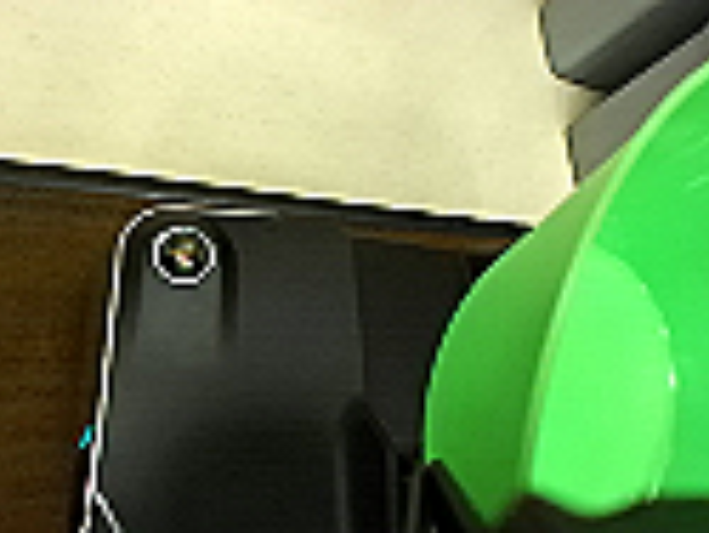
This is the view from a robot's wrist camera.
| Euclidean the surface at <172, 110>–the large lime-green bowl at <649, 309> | 800 millimetres |
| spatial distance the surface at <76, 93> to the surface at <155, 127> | 114 millimetres |
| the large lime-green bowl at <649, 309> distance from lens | 187 millimetres |
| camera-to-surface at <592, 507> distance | 173 millimetres |
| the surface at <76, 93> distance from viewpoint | 759 millimetres |
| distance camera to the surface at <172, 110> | 829 millimetres |
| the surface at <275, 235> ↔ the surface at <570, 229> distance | 419 millimetres |
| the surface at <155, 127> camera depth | 805 millimetres |
